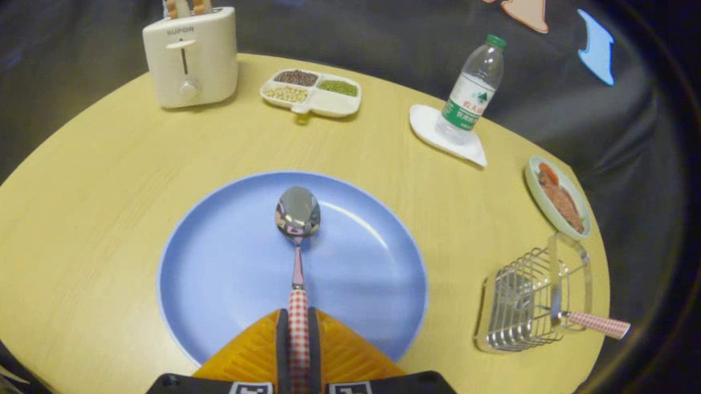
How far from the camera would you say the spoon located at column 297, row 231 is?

8.1 in

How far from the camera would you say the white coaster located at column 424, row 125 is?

16.7 in

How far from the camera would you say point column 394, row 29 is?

18.9 in

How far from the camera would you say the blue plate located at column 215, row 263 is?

7.3 in

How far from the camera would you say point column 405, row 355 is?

7.2 in

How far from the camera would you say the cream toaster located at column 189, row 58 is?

10.3 in

